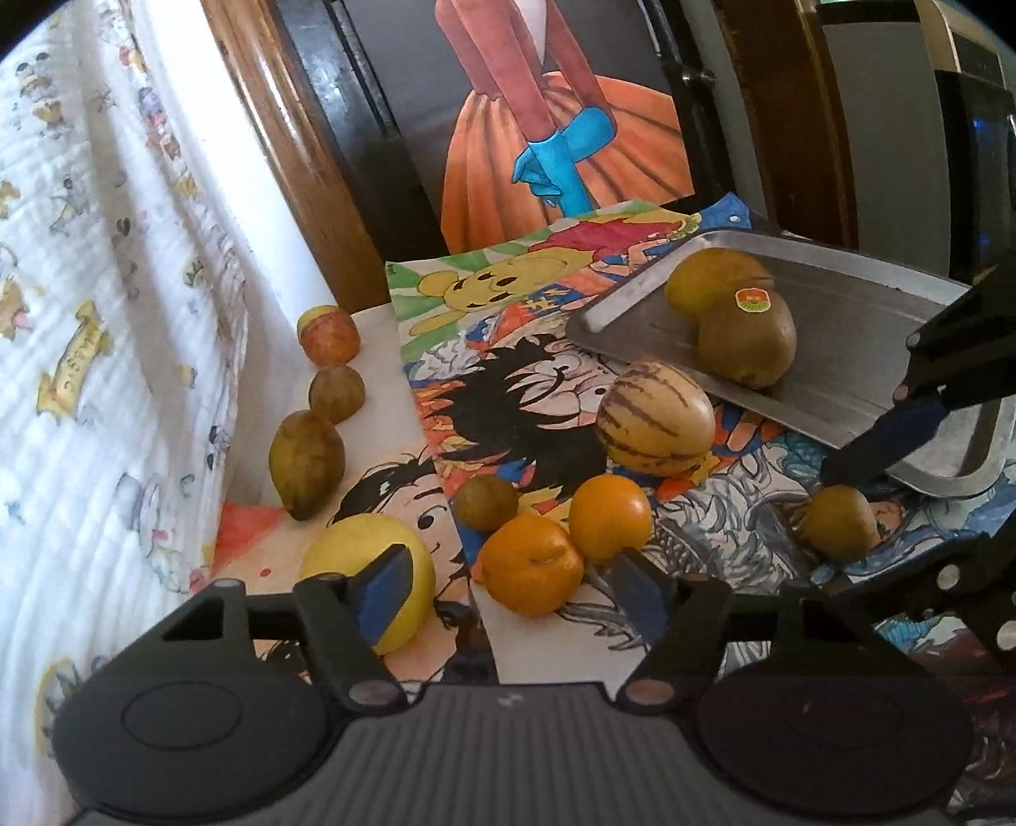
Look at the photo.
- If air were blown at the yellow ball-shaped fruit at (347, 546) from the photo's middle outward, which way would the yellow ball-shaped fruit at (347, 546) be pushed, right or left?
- Left.
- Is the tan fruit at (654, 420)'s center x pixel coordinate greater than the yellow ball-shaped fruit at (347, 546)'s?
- Yes.
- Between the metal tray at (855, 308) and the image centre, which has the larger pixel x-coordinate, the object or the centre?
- The object.
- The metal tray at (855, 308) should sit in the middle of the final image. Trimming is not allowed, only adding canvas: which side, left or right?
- Right.
